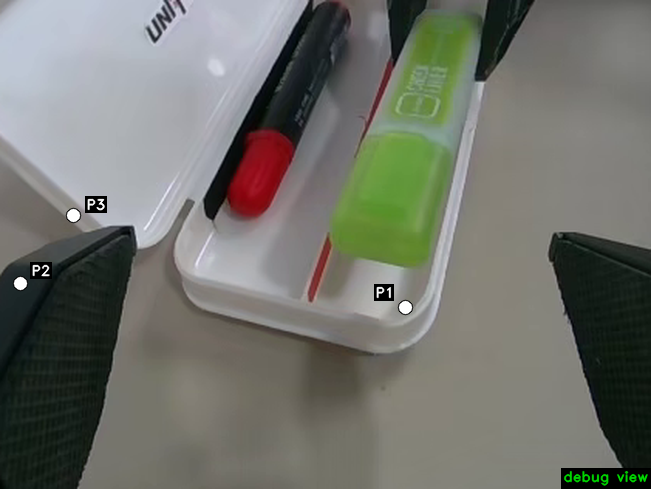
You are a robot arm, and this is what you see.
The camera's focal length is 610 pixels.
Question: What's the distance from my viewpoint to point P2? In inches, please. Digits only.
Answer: 2.9

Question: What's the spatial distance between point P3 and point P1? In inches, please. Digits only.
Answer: 4.3

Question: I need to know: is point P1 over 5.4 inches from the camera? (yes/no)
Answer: Yes.

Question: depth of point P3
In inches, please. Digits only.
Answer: 7.3

